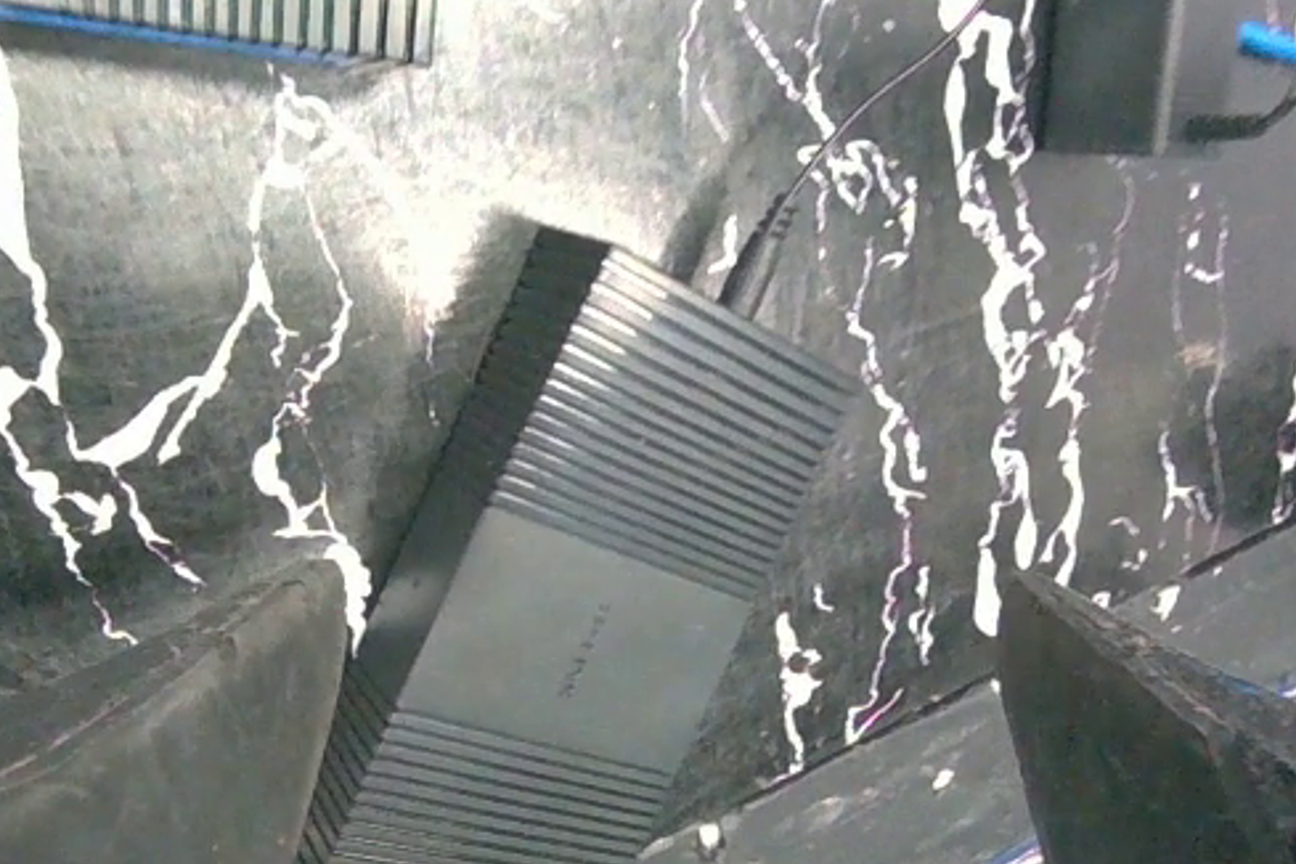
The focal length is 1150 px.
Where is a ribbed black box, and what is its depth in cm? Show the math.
Position in the image: (573, 645)
Edges: (390, 573), (706, 717)
Span in the image = sqrt((706 - 390)^2 + (717 - 573)^2) = 347 px
Actual span ≈ 7.0 cm
Distance from the camera = focal length * actual span / span in the image = 1150 * 7.0 / 347 = 23.2 cm
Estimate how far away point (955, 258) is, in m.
0.274
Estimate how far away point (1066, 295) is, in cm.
29.7
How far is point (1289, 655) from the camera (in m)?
0.403
